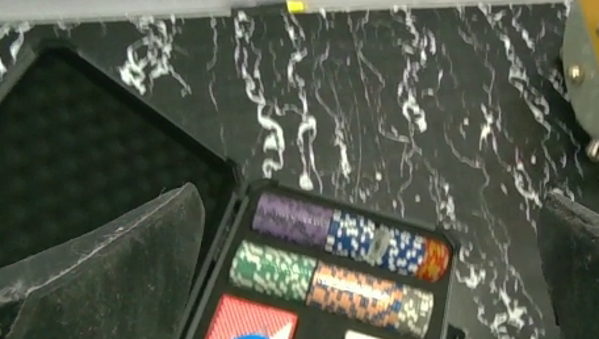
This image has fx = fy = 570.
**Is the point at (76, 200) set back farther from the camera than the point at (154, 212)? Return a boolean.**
true

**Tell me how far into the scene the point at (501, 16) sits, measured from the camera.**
0.757 m

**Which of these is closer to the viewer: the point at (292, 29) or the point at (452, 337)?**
the point at (452, 337)

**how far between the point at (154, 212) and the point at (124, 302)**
0.022 m

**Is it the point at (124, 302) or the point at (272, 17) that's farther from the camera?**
the point at (272, 17)

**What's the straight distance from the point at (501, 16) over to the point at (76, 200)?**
0.588 m

